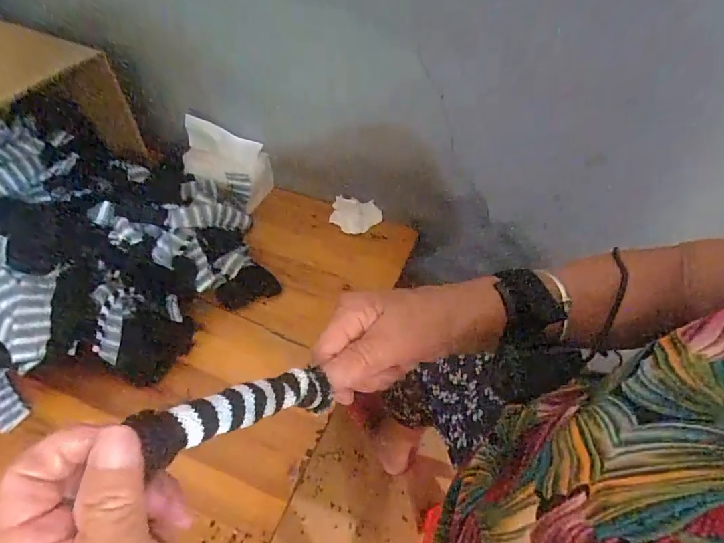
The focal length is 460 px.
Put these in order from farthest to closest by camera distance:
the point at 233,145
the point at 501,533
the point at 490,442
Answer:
1. the point at 233,145
2. the point at 490,442
3. the point at 501,533

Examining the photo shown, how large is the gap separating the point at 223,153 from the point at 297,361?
344 millimetres

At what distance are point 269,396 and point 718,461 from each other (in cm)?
21.5

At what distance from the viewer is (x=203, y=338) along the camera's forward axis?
0.59 meters

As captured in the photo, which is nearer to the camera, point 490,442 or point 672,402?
point 672,402

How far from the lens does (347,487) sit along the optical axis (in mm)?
926

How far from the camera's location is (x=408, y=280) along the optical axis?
72.3 cm

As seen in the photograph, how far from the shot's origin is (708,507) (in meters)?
0.19

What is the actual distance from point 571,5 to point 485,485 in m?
0.41

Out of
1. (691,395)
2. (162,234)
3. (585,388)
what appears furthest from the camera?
(162,234)

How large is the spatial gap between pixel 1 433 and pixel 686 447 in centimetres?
64.0

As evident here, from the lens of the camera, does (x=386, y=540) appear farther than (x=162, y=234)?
Yes

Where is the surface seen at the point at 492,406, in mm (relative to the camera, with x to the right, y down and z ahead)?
(142, 146, 500)

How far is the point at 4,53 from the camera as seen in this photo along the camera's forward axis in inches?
24.01

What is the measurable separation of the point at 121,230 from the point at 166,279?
0.09 m

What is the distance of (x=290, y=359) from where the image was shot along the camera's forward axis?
590 mm

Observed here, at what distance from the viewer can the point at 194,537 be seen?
454mm

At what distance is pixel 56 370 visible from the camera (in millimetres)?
555

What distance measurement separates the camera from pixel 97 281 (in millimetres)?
559

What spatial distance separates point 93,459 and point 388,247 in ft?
1.86

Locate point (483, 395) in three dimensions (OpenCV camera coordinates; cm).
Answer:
(13.6, 13.9, 51.6)

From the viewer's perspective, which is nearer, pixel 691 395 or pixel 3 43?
pixel 691 395

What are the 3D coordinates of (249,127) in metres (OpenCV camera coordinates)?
(-0.176, -0.224, 0.712)
